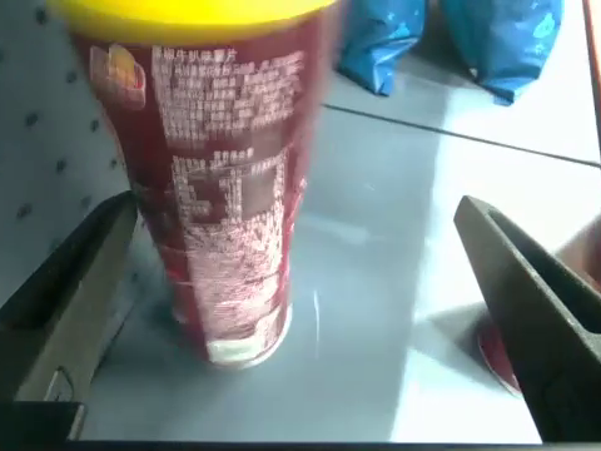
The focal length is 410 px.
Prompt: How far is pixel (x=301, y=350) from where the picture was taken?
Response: 0.240 m

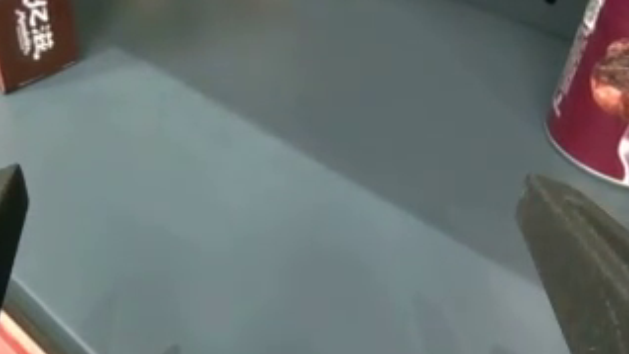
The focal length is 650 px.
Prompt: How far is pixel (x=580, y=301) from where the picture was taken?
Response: 0.109 m

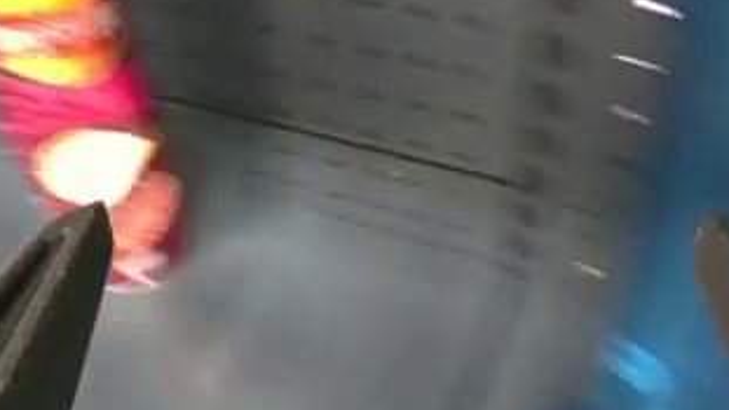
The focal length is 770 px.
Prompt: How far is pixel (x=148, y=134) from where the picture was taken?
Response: 0.391 m

